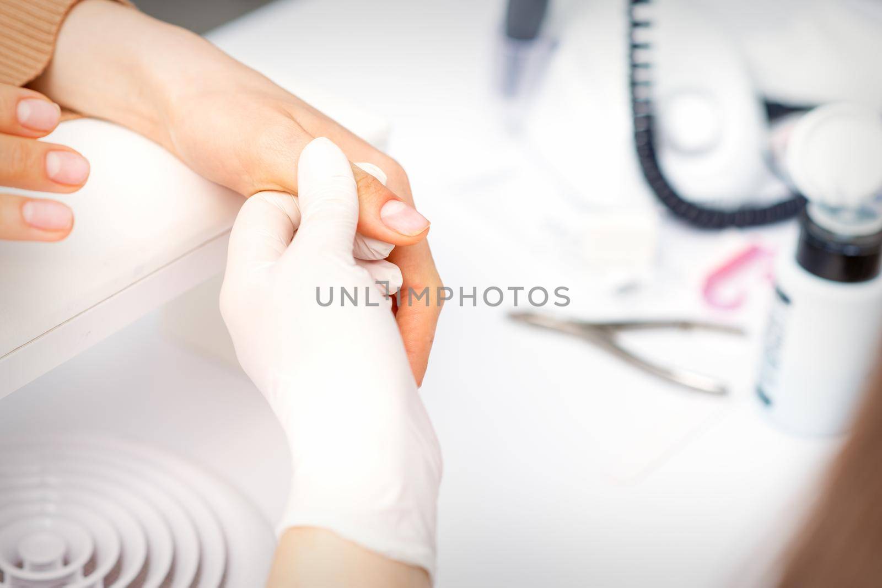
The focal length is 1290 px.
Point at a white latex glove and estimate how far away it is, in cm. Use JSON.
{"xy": [333, 367], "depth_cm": 57.3}
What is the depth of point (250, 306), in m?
0.606
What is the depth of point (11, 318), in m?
0.621
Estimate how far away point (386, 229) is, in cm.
64.4
